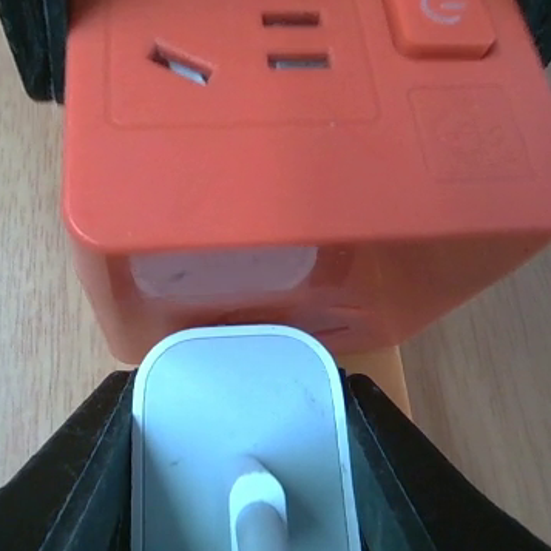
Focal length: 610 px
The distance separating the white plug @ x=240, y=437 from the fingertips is 0.020 metres.
